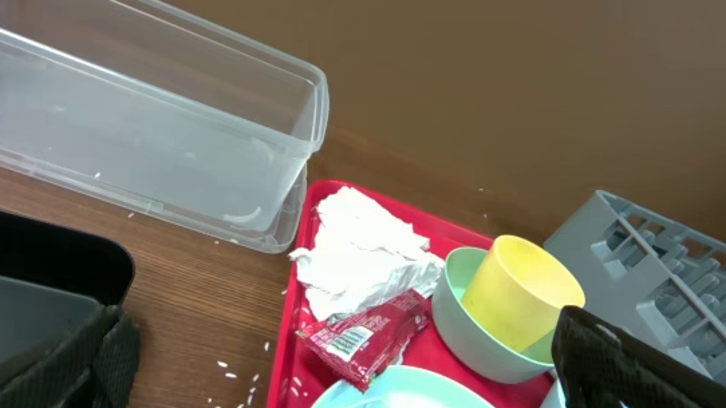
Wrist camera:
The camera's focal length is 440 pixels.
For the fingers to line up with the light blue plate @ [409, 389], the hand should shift 4.2cm to the right.
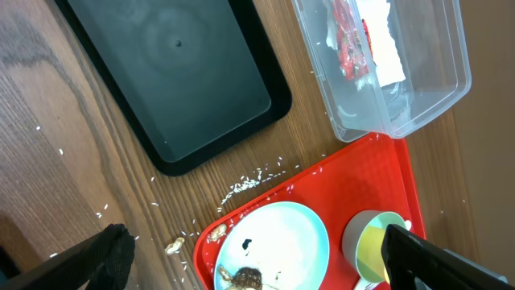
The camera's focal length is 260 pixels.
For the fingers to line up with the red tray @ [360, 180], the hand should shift 17.7cm to the right.
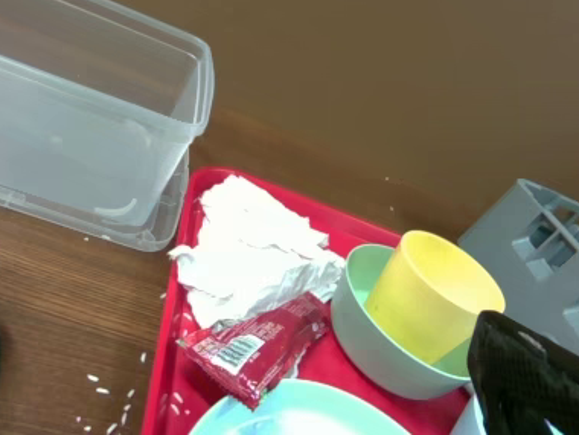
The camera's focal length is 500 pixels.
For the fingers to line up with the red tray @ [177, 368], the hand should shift 3.2cm to the left.
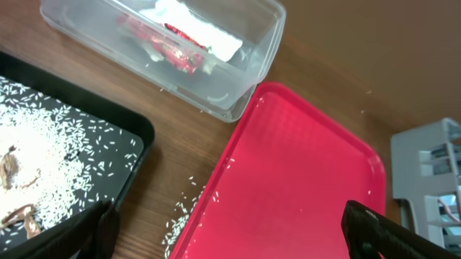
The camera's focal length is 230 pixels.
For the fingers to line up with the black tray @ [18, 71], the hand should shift 23.9cm to the left.
